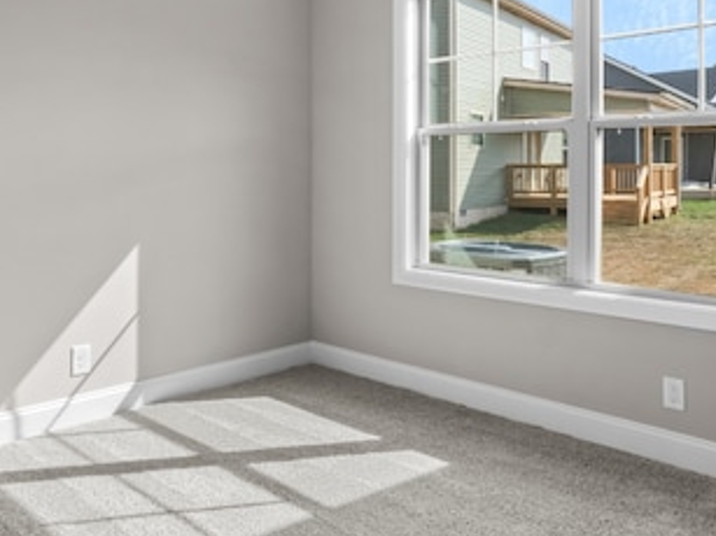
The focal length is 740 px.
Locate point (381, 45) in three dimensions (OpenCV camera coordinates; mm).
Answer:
(123, -1252, 4059)

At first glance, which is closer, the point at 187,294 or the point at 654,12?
the point at 654,12

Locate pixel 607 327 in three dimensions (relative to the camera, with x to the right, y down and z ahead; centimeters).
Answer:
(106, 24, 338)

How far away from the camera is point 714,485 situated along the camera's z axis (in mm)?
3046

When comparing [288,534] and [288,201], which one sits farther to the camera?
[288,201]

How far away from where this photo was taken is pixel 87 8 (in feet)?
10.7

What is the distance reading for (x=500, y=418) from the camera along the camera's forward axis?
12.1ft

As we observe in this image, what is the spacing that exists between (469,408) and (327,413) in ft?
2.32

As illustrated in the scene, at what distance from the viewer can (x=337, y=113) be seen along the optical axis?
432 centimetres

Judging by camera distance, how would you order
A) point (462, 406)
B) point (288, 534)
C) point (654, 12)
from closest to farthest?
point (288, 534), point (654, 12), point (462, 406)

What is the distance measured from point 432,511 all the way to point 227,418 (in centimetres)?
122

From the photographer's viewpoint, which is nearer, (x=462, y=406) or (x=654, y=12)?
(x=654, y=12)

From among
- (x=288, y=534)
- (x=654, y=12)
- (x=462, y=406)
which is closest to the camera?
(x=288, y=534)

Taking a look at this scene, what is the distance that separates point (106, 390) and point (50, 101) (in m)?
1.41

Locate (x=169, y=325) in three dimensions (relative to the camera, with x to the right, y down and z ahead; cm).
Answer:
(-99, 29, 381)

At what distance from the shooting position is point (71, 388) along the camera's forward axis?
3.41 metres

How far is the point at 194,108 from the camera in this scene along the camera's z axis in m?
3.79

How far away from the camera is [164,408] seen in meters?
3.68

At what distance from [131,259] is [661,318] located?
2.40 m

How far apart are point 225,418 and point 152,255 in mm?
885

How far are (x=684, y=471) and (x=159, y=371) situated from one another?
2394 millimetres

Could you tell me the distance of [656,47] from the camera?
10.7ft
